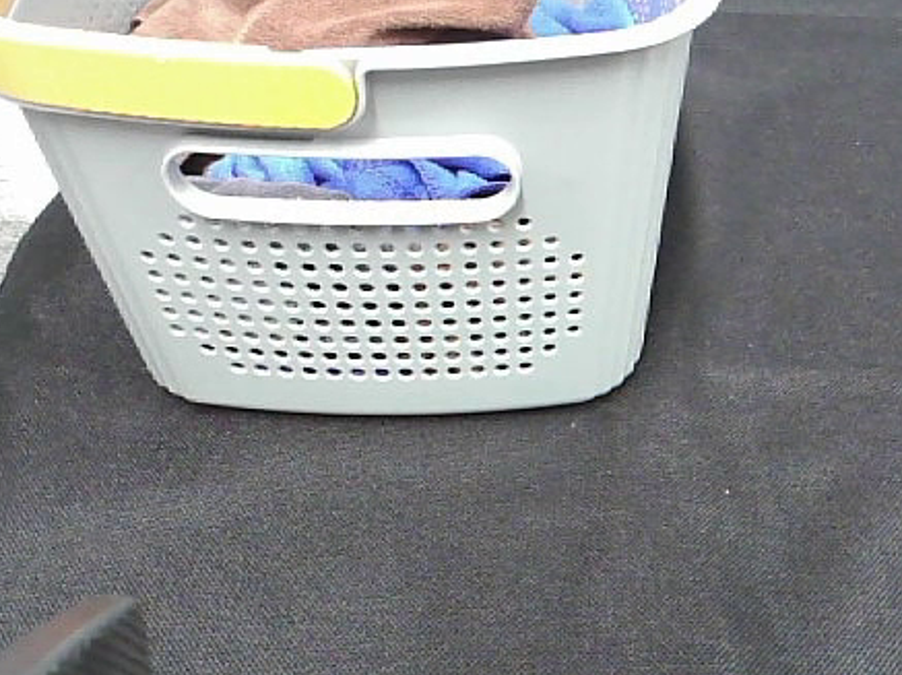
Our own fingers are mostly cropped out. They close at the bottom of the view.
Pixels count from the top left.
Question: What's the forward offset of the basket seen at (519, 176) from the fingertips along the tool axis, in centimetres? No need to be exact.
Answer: 28

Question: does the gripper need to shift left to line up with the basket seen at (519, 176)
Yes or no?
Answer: Yes

